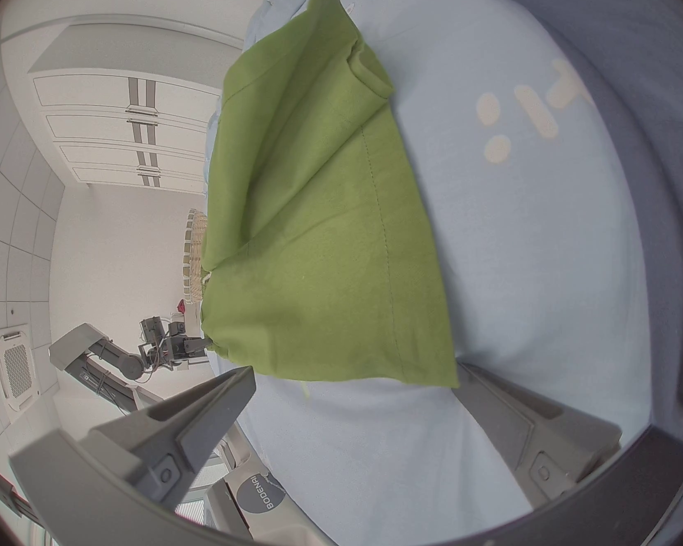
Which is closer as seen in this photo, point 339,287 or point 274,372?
point 339,287

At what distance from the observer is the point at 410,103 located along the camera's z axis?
0.086 m

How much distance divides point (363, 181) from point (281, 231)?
8.5 cm

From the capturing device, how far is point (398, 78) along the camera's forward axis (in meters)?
0.090

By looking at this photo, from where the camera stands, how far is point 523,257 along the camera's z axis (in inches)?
2.15

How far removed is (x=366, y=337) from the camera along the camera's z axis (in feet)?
0.340

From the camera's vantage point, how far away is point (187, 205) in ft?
7.173

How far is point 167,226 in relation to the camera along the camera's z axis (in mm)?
2214

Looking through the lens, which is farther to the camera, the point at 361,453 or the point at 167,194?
the point at 167,194

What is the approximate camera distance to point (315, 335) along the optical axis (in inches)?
5.12

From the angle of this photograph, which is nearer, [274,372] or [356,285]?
[356,285]

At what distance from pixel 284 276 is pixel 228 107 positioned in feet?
0.386

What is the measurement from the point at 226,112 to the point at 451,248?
0.449ft

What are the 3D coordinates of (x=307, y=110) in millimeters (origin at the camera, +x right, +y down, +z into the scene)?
(-20, -92, 102)

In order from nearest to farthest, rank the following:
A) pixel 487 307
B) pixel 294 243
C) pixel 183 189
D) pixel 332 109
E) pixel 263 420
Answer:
pixel 487 307, pixel 332 109, pixel 294 243, pixel 263 420, pixel 183 189

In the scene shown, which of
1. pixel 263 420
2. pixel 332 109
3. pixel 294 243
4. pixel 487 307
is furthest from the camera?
pixel 263 420

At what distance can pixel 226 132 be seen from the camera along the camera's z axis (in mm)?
103

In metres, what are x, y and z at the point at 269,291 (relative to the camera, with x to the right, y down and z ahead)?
(-0.061, 0.016, 0.176)

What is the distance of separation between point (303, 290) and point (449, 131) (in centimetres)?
12.1

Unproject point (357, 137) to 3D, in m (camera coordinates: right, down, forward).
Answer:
(0.008, -0.073, 0.103)

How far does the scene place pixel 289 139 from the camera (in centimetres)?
11.7

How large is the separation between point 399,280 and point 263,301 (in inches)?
5.27

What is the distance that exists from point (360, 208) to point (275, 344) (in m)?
0.118
